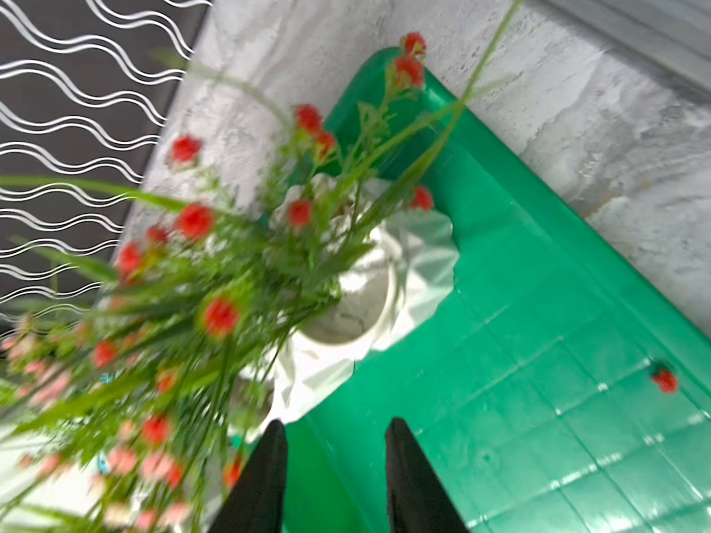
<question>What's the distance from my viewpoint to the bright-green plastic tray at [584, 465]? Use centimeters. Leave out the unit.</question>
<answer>18.2</answer>
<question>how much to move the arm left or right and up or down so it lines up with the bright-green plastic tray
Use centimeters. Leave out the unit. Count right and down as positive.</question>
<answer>(12.6, 9.0)</answer>
